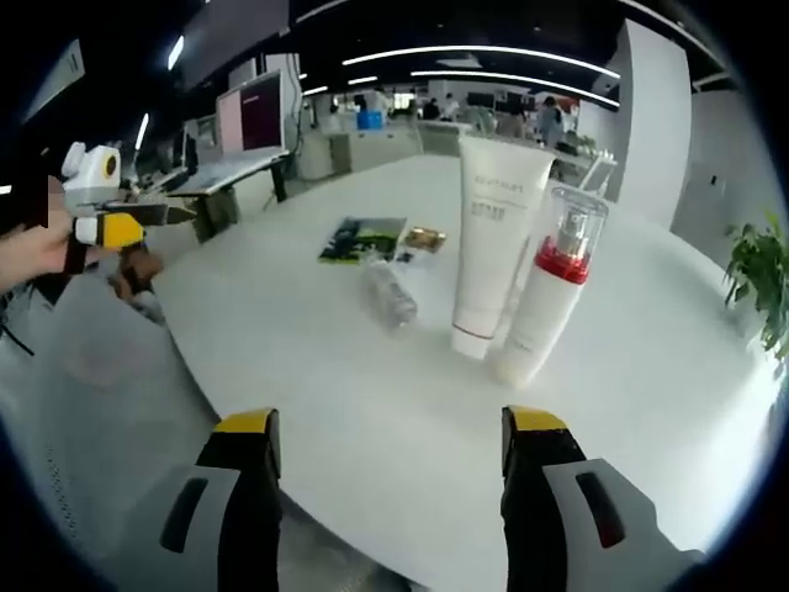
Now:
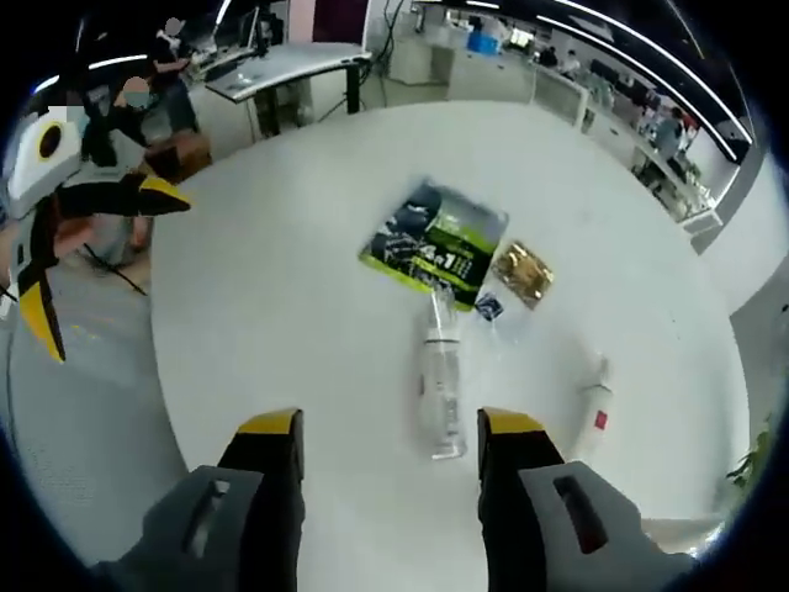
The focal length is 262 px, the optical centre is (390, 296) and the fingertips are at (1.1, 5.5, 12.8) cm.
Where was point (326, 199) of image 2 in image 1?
[286, 243]
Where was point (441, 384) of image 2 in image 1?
[386, 280]
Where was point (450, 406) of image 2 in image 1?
[394, 286]
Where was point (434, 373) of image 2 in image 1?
[379, 276]
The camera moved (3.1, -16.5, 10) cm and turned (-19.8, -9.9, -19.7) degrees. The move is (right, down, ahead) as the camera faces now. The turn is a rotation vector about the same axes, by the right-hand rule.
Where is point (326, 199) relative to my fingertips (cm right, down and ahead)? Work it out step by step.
Same point in image 1: (286, 243)
Lens distortion: small
Without the rotation = (286, 243) rotated by (19.8, 9.9, 19.7) degrees = (365, 114)
Parallax in y = 114 − 199 = -85 px
Pixels from centre = 114 − 296 = -182 px
Depth = (focal length × move down − pixels from centre × move ahead) ÷ parallax = (262 × (-16.5) − (-182) × 10) ÷ (-85) = (-4323 − (-1820)) ÷ (-85) = -2503 ÷ (-85) = 29.4 cm
Right of the camera ≈ -7.8 cm
Down from the camera ≈ -11.7 cm
From the fingertips = (right, down, depth) − fingertips = (-7.8, -11.7, 29.4) − (1.1, 5.5, 12.8) = (-8.9, -17.2, 16.6) cm
If I closed now, would that point be between the fingertips? no
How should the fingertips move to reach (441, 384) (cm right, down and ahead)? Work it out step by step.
Same point in image 1: (386, 280)
Lens distortion: small
Without the rotation = (386, 280) rotated by (19.8, 9.9, 19.7) degrees = (456, 192)
Parallax in y = 192 − 384 = -192 px
Pixels from centre = 192 − 296 = -104 px
Depth = (focal length × move down − pixels from centre × move ahead) ÷ parallax = (262 × (-16.5) − (-104) × 10) ÷ (-192) = (-4323 − (-1040)) ÷ (-192) = -3283 ÷ (-192) = 17.1 cm
Right of the camera ≈ 3.5 cm
Down from the camera ≈ 6.1 cm
From the fingertips = (right, down, depth) − fingertips = (3.5, 6.1, 17.1) − (1.1, 5.5, 12.8) = (2.4, 0.6, 4.3) cm
If I closed now, would that point be between the fingertips? no
